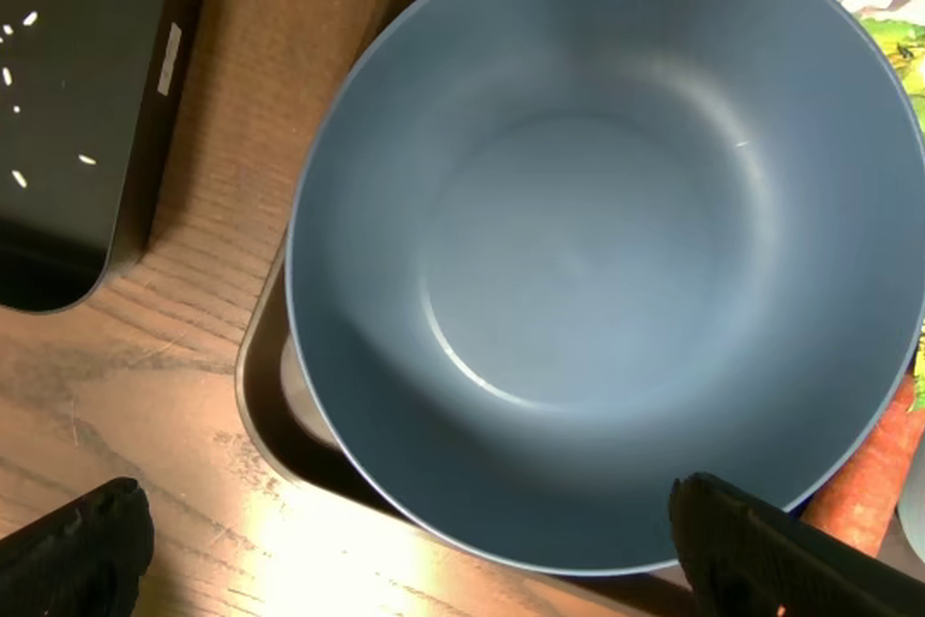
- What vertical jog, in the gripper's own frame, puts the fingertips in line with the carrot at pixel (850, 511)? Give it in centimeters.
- 9.3 cm down
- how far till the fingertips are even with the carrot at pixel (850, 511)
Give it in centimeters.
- approx. 8.9 cm
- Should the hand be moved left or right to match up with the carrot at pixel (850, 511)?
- right
